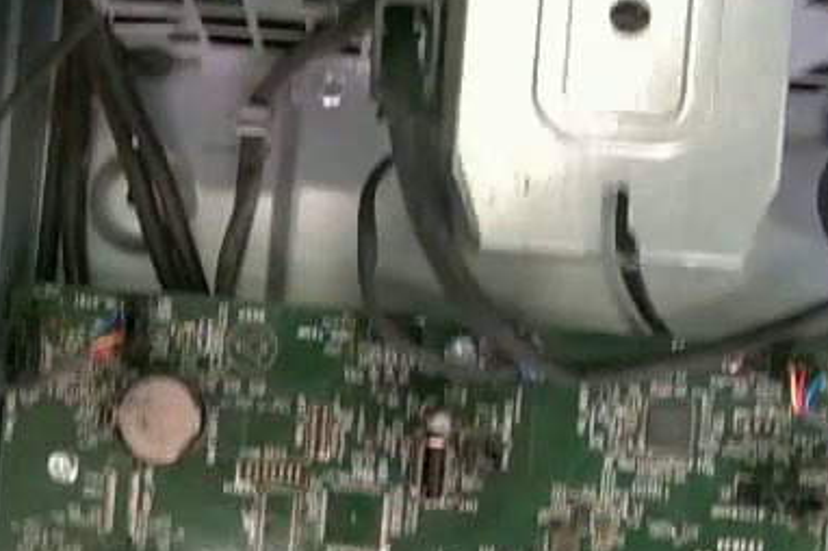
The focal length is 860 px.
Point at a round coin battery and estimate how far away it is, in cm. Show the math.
Pixel: (157, 417)
Endpoints: (128, 448), (192, 384)
Apparent span = sqrt((192 - 128)^2 + (448 - 384)^2) = 91 px
Physical span: about 2.2 cm
Depth = focal length * physical span / apparent span = 860 * 2.2 / 91 = 20.8 cm
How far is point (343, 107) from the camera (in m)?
0.222
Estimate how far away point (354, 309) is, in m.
0.210
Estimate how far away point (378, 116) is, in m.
0.220
